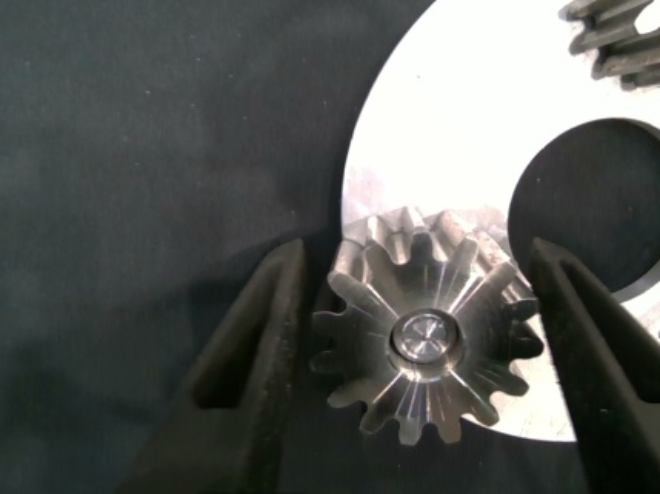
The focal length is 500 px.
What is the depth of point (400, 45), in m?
0.117
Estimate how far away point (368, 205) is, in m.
0.129
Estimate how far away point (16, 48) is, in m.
0.122
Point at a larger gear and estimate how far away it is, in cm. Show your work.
Location: (430, 331)
Edge pixels: (399, 422), (461, 222)
Size in pixels = √((461 - 399)² + (422 - 222)²) = 209 px
Physical size ≈ 4.5 cm
Depth = focal length · physical size / size in pixels = 500 · 4.5 / 209 = 10.8 cm
